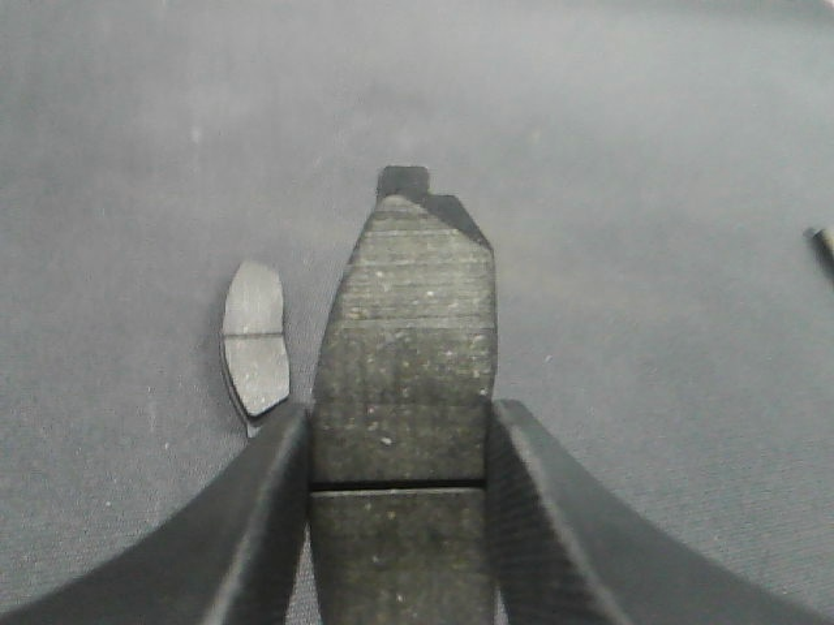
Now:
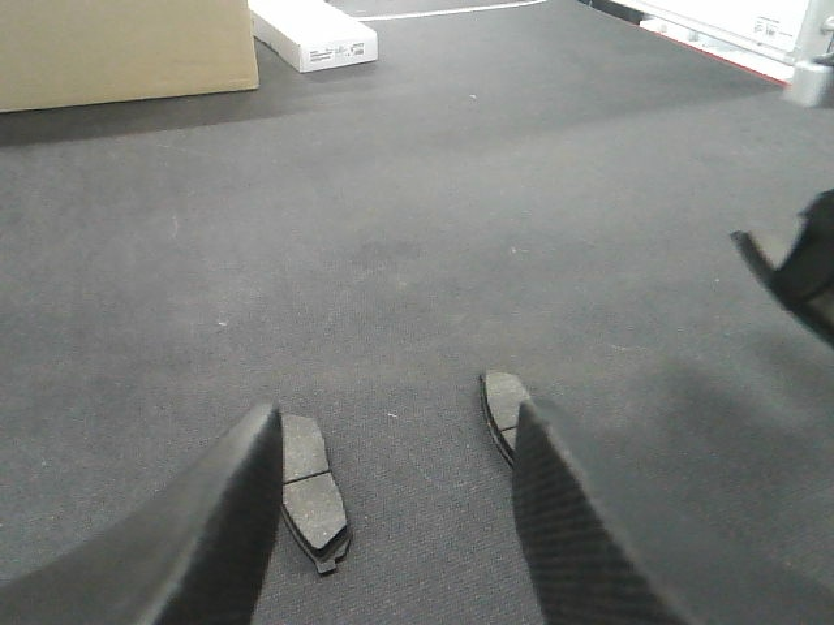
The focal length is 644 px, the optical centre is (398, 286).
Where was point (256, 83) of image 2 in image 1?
out of view
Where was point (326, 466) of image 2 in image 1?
[279, 328]
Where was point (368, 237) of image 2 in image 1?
[380, 77]
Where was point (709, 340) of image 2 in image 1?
[709, 290]
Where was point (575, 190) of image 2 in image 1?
[618, 84]
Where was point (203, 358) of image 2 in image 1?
[167, 170]
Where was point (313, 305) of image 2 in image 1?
[302, 141]
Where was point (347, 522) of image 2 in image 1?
[289, 394]
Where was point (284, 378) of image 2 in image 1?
[254, 217]
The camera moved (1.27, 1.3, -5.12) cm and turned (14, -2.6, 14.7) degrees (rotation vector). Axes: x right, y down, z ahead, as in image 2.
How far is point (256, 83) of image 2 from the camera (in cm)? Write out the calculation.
Match in image 1: out of view, so can't triangulate
Estimated depth ≈ 95.9 cm
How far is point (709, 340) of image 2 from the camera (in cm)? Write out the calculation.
Match in image 1: (709, 290)
Lens distortion: small
Corrected for the turn = (709, 290) rotated by (-14, 2.6, -14.7) degrees = (762, 363)
Disparity in x = 762 - 709 = 53 px
Pixels from centre = 762 - 398 = 364 px
Depth = (focal length * move right - pixels from centre * move ahead) / disparity = (644 * 1.27 - 364 * (-5.12)) / 53 = (817.88 - (-1863.68)) / 53 = 2681.56 / 53 = 50.6 cm
